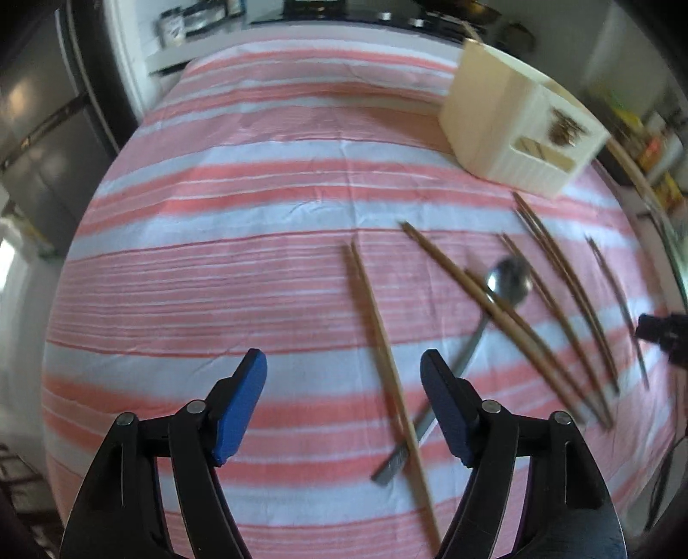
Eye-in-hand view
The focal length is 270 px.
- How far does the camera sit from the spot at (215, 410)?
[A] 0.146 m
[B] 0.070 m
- [B]
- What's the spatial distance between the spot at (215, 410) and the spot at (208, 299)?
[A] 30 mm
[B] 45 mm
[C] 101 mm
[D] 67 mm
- [C]
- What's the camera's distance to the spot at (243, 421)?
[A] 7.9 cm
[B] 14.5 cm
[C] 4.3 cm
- [A]
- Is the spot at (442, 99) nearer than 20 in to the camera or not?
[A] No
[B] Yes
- [B]
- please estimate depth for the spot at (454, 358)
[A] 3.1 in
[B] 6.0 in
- [B]
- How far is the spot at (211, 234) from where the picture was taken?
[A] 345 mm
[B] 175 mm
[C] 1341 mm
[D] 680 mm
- [B]
